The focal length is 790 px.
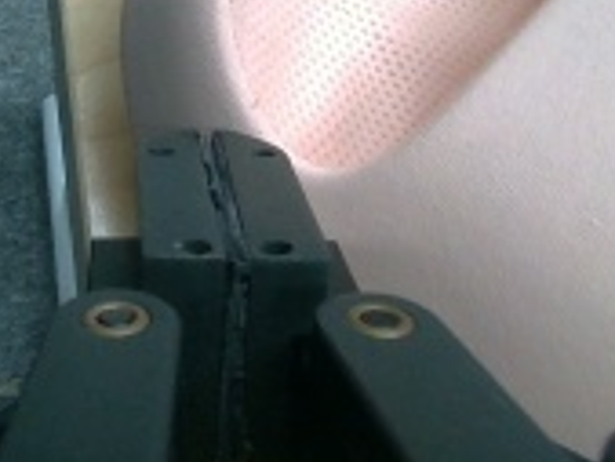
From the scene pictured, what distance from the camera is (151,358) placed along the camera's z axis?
6.9cm

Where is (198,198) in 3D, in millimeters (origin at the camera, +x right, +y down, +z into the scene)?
(-13, -4, 92)

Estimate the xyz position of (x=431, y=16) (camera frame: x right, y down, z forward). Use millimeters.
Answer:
(22, -40, 153)

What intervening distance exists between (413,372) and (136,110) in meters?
0.081

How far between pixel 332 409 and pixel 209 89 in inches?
2.22

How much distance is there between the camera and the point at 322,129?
13.7 centimetres

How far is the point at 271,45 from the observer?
13.1cm

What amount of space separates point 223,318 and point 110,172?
59 mm

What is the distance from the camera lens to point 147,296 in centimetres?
7.8

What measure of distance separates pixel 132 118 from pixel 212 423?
69mm

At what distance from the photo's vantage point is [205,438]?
0.281ft

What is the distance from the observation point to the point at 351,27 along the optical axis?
0.467 ft

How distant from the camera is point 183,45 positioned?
0.115m

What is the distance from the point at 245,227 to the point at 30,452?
3.8 centimetres

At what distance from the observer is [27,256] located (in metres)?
0.773

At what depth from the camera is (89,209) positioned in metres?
0.130

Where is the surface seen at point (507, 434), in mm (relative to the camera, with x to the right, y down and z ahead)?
(15, 16, 65)
